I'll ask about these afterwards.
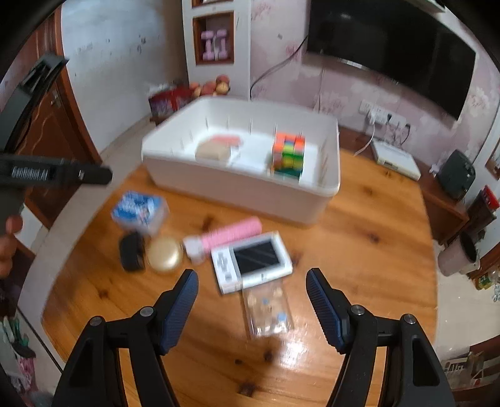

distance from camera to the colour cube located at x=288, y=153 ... 31 cm
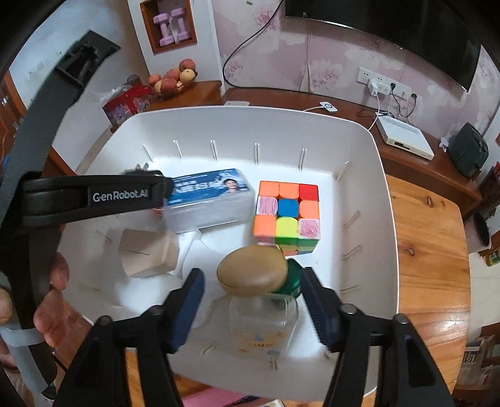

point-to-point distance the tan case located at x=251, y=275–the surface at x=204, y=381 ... 7 cm
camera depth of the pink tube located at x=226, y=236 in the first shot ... 25 cm
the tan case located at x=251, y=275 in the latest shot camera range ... 11 cm
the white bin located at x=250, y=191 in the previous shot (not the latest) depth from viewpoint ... 25 cm
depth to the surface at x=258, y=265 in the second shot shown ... 11 cm
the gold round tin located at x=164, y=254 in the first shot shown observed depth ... 23 cm
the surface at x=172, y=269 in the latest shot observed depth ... 17 cm
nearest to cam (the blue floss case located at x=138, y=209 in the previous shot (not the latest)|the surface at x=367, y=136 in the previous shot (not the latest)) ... the blue floss case located at x=138, y=209 in the previous shot (not the latest)
